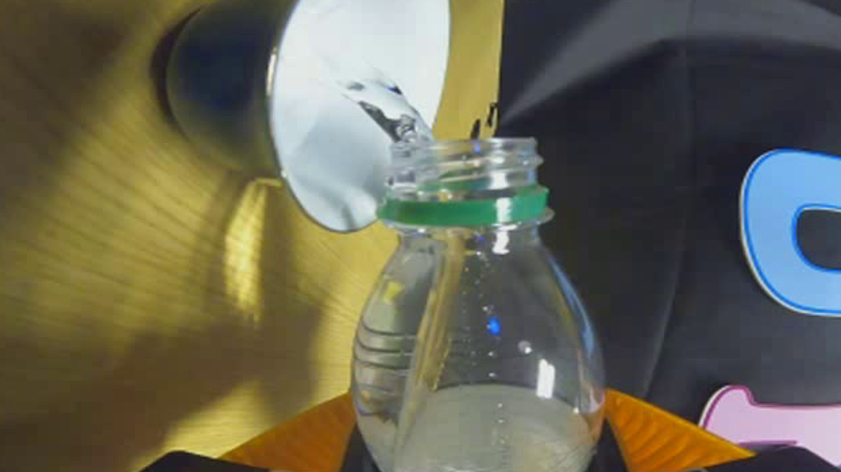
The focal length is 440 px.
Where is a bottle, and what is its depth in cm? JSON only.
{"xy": [477, 385], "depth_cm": 9.0}
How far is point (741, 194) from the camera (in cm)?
50.8
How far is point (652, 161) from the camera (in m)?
0.60
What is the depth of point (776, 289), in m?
0.43
